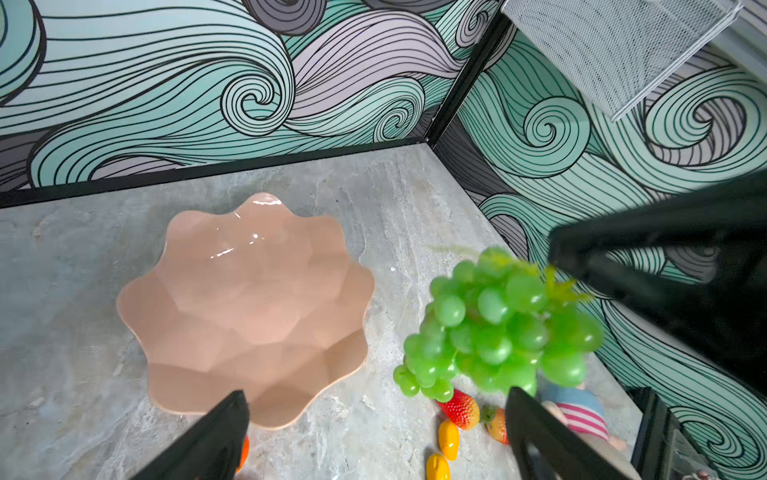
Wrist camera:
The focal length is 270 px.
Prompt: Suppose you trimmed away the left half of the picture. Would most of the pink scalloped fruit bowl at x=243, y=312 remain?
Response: no

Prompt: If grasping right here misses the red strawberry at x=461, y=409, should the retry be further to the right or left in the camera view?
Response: right

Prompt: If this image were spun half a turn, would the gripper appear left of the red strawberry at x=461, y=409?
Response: no

